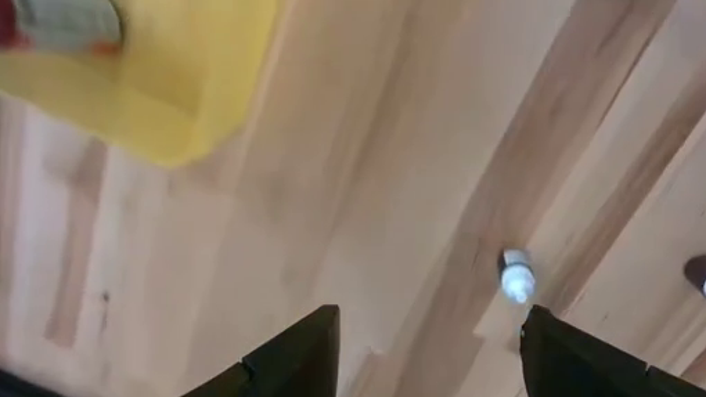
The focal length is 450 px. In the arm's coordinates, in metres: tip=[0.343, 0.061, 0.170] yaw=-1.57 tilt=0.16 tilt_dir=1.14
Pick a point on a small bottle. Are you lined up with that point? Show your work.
Small bottle: at (517, 278)
Going straight down, the gripper lands at: (455, 207)
Error right in the picture: about 0.036 m
Error up in the picture: about -0.033 m
Picture right, in the arm's axes = (cos(yaw), sin(yaw)) = (cos(-1.57), sin(-1.57)) = (0.001, -1.000)
Picture up, in the arm's axes = (-sin(yaw), cos(yaw)) = (1.000, 0.001)
Move = error right * picture right + error up * picture up = 0.036 * (0.001, -1.000) + (-0.033) * (1.000, 0.001) = (-0.033, -0.036) m
Goal = tip + move = (0.343, 0.061) + (-0.033, -0.036) = (0.310, 0.025) m
Distance to move = sqrt((-0.033)^2 + (-0.036)^2) = 0.049 m
Lined up (within 0.02 m)? 0.049 >= 0.02, so no
